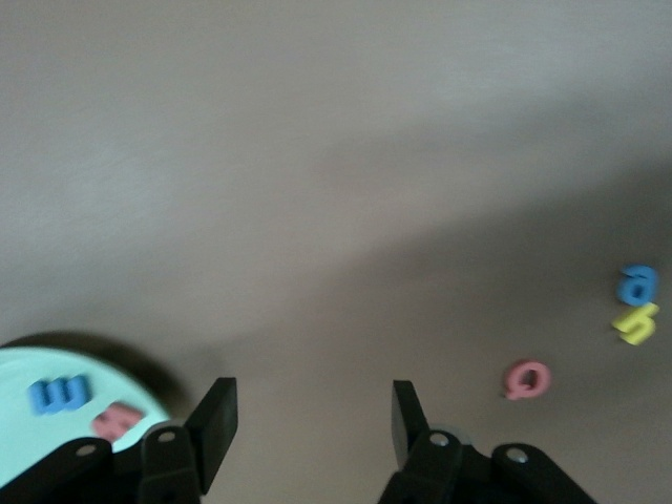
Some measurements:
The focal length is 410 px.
(1) Range to the spot at pixel (151, 481)?
Solution: Approximately 8.8 cm
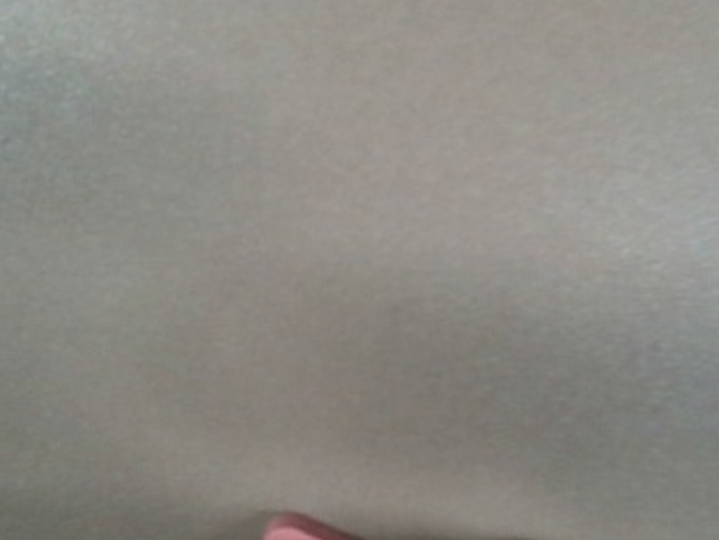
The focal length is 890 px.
(2) Range to the spot at pixel (524, 375)?
Solution: Approximately 14.9 cm
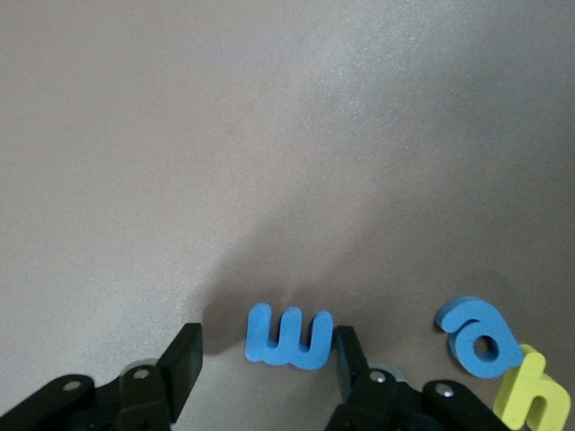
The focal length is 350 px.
(3) Range to the spot at pixel (73, 258)?
Solution: Approximately 16.5 cm
